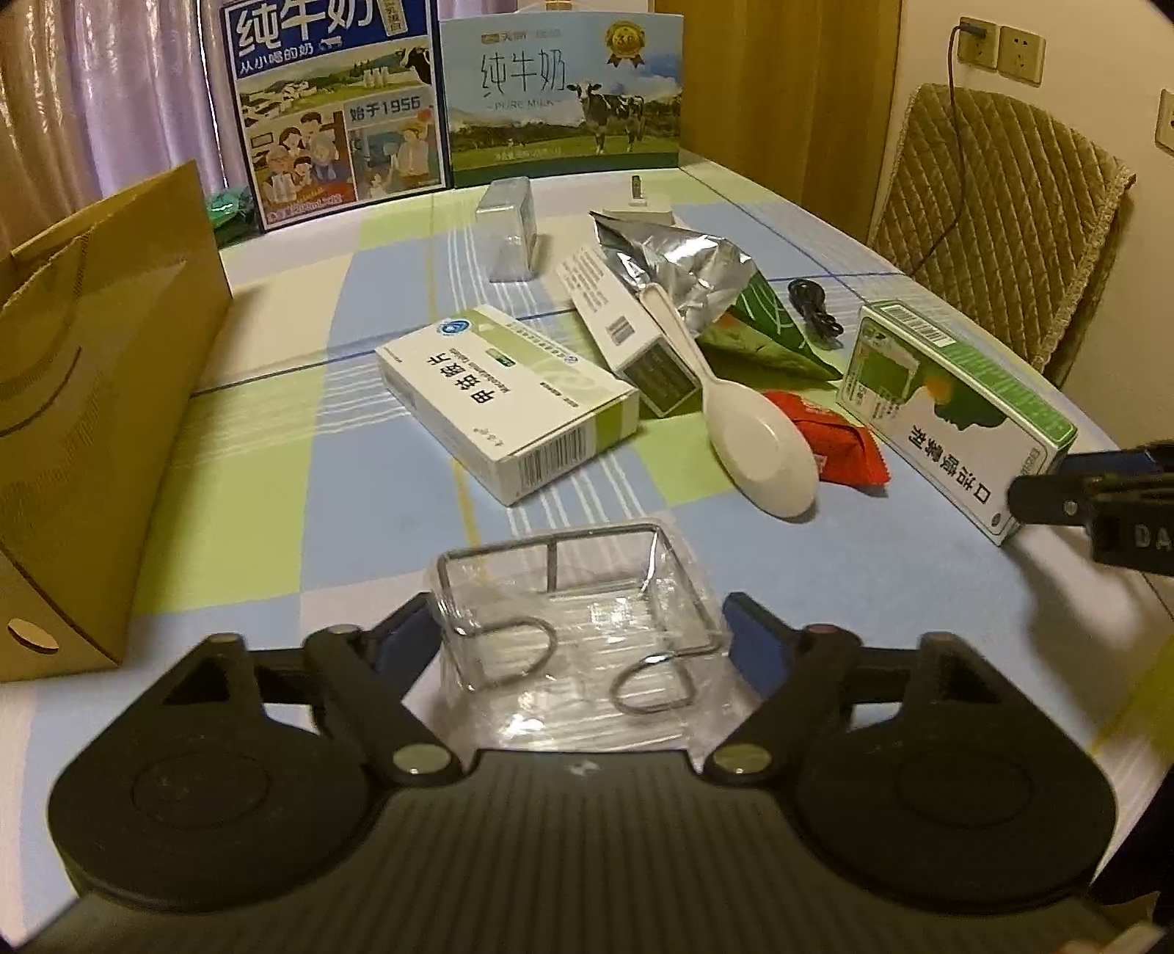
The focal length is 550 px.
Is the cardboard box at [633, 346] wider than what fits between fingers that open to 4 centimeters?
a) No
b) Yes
a) No
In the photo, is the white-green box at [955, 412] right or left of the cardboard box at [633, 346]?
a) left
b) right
b) right
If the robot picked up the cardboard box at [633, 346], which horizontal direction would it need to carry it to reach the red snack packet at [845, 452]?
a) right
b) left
a) right
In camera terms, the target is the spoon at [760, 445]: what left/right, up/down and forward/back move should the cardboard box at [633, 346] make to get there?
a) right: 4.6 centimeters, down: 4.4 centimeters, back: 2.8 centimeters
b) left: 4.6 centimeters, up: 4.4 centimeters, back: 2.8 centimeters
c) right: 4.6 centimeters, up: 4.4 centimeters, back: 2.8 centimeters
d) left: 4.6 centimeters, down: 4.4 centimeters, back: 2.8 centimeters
a) right: 4.6 centimeters, down: 4.4 centimeters, back: 2.8 centimeters
